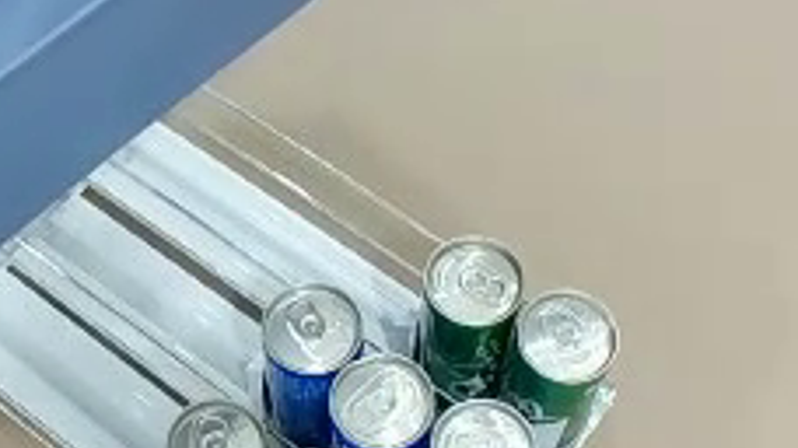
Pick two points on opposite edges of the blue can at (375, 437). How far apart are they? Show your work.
Physical span ≈ 4.5 cm
Edge pixels: (334, 437), (428, 437)
Apparent span = 428 − 334 = 94 px
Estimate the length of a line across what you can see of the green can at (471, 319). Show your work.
Physical span ≈ 4.4 cm
Edge pixels: (425, 316), (512, 323)
Apparent span = √((512 − 425)² + (323 − 316)²) = 87 px
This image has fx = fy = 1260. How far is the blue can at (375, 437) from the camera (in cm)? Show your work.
Depth = focal length × physical span ÷ apparent span = 1260 × 4.5 ÷ 94 = 60.3 cm
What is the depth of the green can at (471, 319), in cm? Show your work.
Depth = focal length × physical span ÷ apparent span = 1260 × 4.4 ÷ 87 = 63.7 cm
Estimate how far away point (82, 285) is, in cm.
79.1
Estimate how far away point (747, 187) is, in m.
0.807
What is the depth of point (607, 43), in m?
0.854
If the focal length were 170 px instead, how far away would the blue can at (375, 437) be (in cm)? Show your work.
Depth = focal length × physical span ÷ apparent span = 170 × 4.5 ÷ 94 = 8.1 cm
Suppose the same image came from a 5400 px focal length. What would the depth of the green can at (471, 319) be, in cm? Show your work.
Depth = focal length × physical span ÷ apparent span = 5400 × 4.4 ÷ 87 = 273.1 cm
